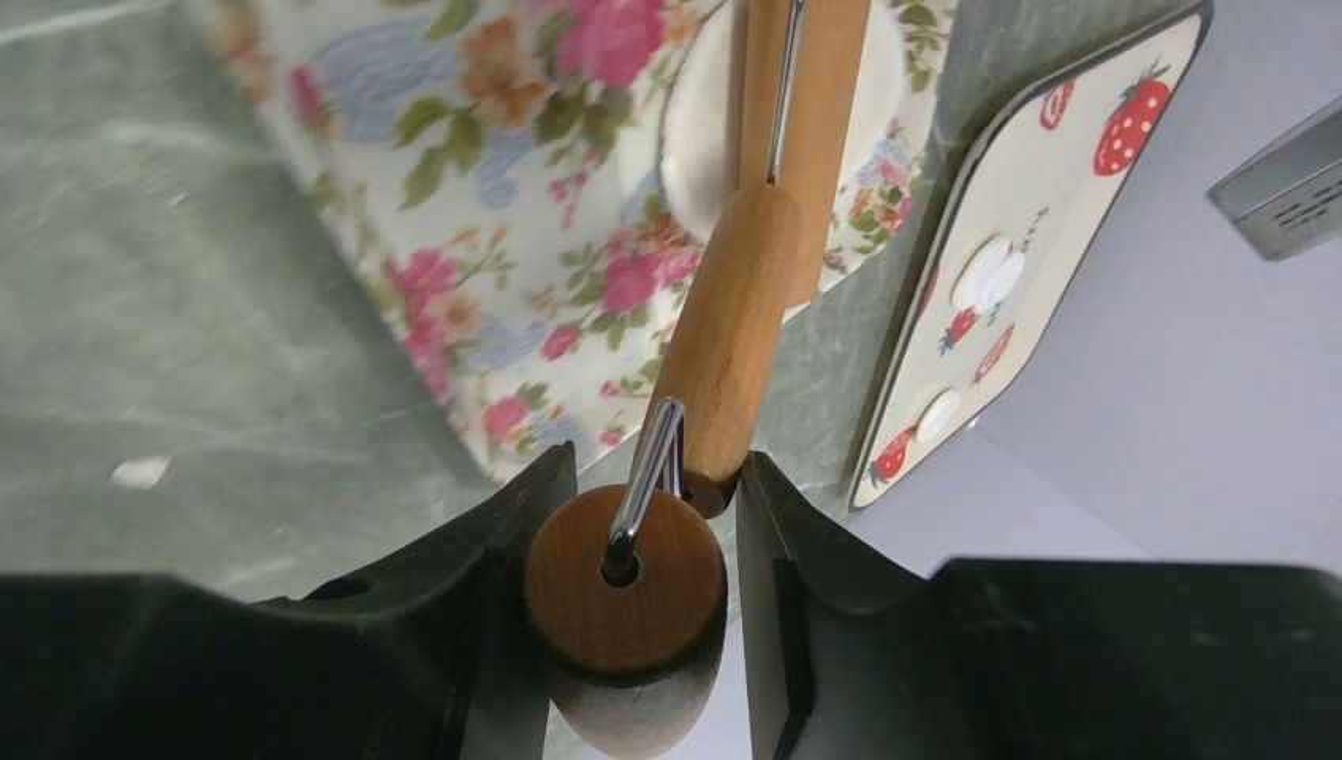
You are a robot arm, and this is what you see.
The real-world width of the wooden handle at column 724, row 341 is close to 0.023 m.
Between the wooden handle at column 724, row 341 and the white dough at column 697, row 173, the nearer to the camera turns out to be the wooden handle.
Looking through the camera, the floral tray at column 459, row 114 is about 0.157 m away.
The actual distance between the floral tray at column 459, row 114 and the white dough at column 697, row 173 is close to 0.085 m.
